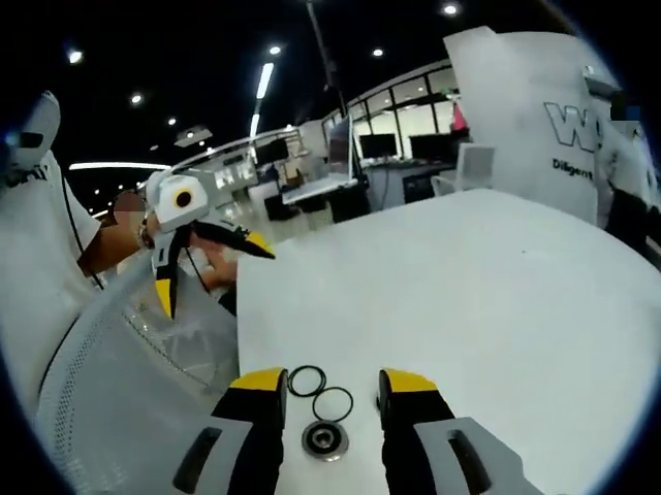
Check whether the distance from the camera to the surface at (343,410) exceeds 5.5 inches. Answer: Yes.
From the surface at (300,244), how far is the surface at (500,222) (inches)? Answer: 23.8 inches.
Tell me if the surface at (384,260) is beyond 28 inches from the camera. Answer: No.
How far from the camera would you say the surface at (500,222) is (inches)? Answer: 19.9 inches.
how far away is the surface at (478,156) from the surface at (384,260)
I need it in inches. Answer: 59.7 inches.
Camera-to-surface at (300,244) range (inches)? Answer: 23.6 inches.
The surface at (388,159) and the surface at (478,156): which of them is farther from the lens? Answer: The surface at (388,159).
